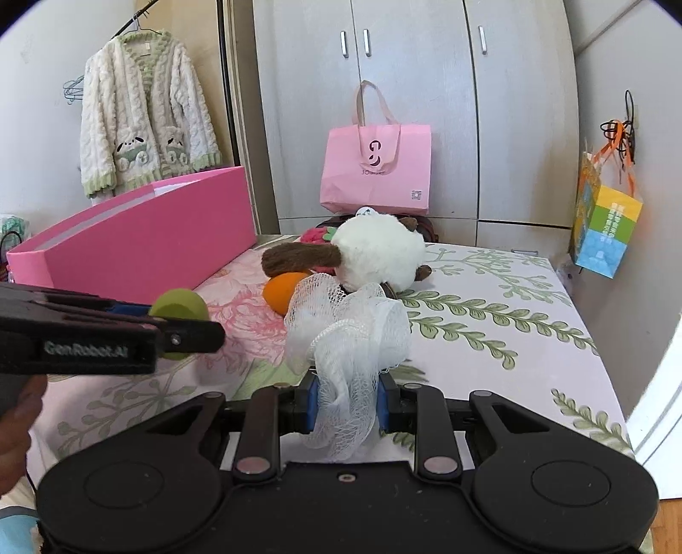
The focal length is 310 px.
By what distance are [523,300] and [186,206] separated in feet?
1.09

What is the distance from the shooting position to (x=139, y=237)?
23.2cm

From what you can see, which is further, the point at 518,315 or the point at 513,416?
the point at 518,315

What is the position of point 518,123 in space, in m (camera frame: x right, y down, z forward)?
(0.509, -0.528, 0.727)

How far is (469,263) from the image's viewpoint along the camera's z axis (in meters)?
0.32

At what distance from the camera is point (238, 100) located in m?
1.01

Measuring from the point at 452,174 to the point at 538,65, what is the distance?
1.578 feet

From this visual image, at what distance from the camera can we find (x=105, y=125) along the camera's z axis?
2.207ft

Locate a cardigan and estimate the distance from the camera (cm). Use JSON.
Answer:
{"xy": [144, 124], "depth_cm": 78.4}

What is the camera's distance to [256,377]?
19.4 centimetres

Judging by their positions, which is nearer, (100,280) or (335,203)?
(100,280)

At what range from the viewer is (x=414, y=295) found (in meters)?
0.27

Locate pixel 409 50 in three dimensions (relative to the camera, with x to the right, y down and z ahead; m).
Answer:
(0.187, -0.741, 0.704)

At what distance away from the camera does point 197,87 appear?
89.8 centimetres

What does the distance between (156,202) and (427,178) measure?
69.3 cm

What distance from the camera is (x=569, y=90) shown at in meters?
0.61

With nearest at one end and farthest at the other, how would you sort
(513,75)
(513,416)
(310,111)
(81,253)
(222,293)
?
(513,416)
(81,253)
(222,293)
(513,75)
(310,111)

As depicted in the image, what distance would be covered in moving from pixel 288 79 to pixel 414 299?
95.5 cm

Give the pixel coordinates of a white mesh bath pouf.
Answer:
(348, 336)
